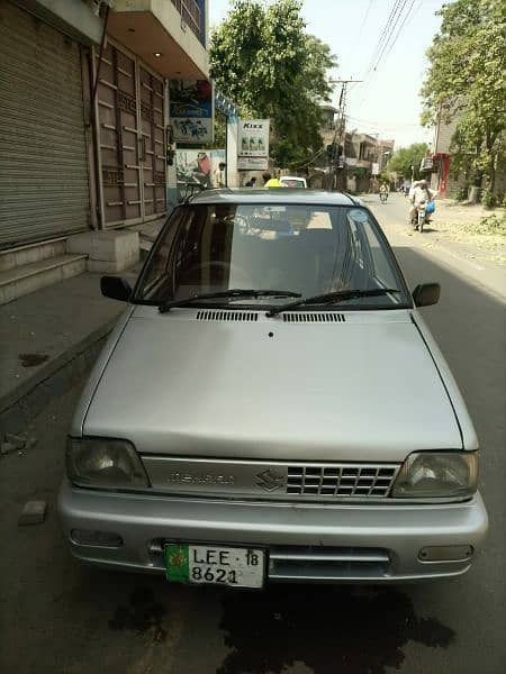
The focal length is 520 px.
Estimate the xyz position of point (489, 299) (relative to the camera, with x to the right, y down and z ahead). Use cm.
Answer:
(363, -58, 794)

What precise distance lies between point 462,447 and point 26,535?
213cm

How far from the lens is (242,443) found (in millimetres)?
1814

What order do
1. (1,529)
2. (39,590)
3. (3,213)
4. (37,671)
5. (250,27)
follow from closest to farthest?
(37,671), (39,590), (1,529), (3,213), (250,27)

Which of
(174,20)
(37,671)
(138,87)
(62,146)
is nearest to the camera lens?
(37,671)

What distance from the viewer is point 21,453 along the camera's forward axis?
11.3ft

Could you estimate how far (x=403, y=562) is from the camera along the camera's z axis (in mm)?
1813

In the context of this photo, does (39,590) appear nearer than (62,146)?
Yes

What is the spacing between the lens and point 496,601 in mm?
2248

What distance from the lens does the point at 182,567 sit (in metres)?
1.85

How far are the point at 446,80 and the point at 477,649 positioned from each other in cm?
2587

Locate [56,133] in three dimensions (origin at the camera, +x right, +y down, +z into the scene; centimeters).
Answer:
(-309, -321, 815)

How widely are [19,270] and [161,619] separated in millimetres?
5719

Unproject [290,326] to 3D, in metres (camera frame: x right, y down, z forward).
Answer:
(0.18, -0.05, 2.43)

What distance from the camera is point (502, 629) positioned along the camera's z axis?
2.10 m

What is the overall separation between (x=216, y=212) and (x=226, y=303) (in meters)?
0.77

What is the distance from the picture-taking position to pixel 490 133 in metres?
26.3

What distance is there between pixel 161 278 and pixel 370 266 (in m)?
1.18

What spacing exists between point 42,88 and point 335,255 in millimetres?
6687

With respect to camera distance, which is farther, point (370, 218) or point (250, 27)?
point (250, 27)

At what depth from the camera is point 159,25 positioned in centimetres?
945

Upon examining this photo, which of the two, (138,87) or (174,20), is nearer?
(174,20)

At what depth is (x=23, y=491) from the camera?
300 cm
